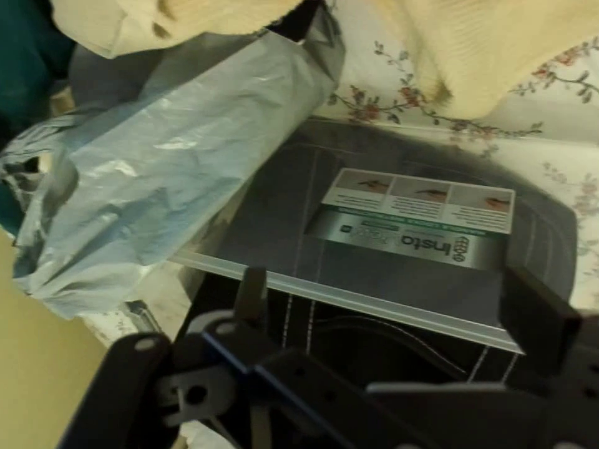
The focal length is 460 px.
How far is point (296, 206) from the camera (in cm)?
43.4
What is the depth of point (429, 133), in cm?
49.1
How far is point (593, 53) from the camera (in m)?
0.38
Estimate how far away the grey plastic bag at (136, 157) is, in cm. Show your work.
Actual size ~ 28.9 cm
Edges: (14, 273), (269, 32)
Size in the image = sqrt((269 - 14)**2 + (273 - 32)**2) = 351 px
Depth = focal length * actual size / size in the image = 460 * 28.9 / 351 = 37.9 cm
